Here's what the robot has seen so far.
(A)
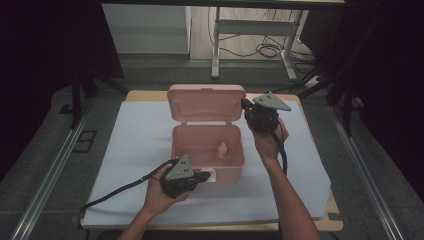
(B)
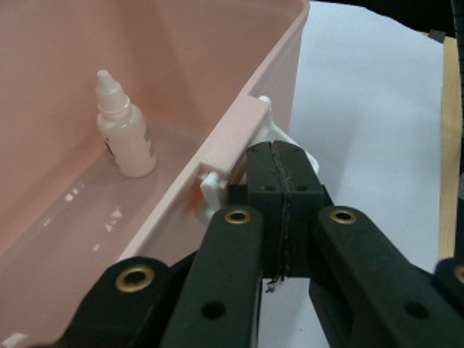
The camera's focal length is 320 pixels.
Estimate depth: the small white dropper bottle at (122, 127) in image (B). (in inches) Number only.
8.5
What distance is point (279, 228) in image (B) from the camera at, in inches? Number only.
3.3
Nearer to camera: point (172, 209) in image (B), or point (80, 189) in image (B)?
point (172, 209) in image (B)
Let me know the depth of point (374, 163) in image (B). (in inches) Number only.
9.8
